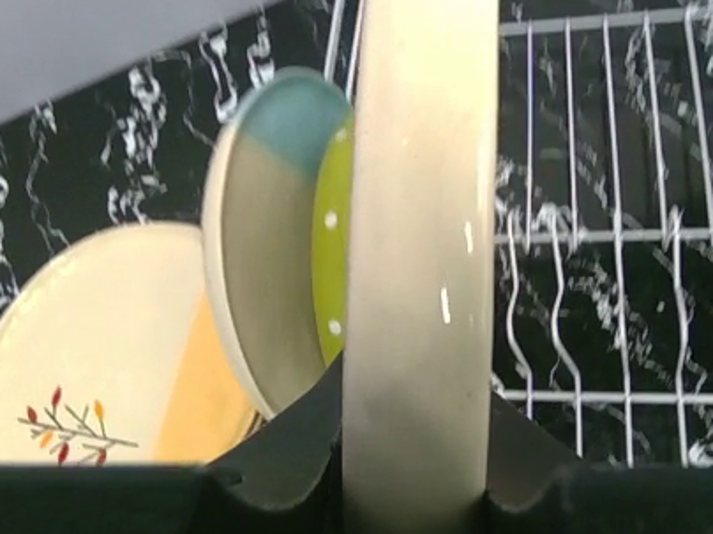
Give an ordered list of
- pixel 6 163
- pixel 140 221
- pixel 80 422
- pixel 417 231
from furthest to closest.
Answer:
1. pixel 6 163
2. pixel 140 221
3. pixel 80 422
4. pixel 417 231

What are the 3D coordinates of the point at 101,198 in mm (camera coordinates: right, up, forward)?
(-212, 58, 593)

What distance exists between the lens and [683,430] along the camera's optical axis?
1.334 ft

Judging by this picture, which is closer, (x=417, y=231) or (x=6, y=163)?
(x=417, y=231)

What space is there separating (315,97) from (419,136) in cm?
32.6

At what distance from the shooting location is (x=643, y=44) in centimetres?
52.9

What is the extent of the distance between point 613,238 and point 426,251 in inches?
17.12

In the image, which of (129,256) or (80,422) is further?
(129,256)

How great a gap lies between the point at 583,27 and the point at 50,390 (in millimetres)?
482

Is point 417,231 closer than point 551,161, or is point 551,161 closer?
point 417,231

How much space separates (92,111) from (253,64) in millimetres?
152

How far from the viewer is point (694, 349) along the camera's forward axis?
429mm

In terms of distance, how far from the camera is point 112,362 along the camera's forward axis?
462 mm

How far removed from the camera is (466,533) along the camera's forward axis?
7.3 centimetres

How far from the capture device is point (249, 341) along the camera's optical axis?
31.3 centimetres

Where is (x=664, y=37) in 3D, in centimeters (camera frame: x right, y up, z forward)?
(24.6, 18.4, 52.6)

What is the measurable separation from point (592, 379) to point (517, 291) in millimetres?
78

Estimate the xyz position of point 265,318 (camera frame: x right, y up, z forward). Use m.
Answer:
(-0.042, -0.024, 0.326)

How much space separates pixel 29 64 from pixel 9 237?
0.15 metres

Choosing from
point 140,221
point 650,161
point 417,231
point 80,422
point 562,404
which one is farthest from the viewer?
point 140,221

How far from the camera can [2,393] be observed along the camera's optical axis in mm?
474

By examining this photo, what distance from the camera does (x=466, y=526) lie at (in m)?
0.07

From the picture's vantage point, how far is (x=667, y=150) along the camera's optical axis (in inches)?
19.21
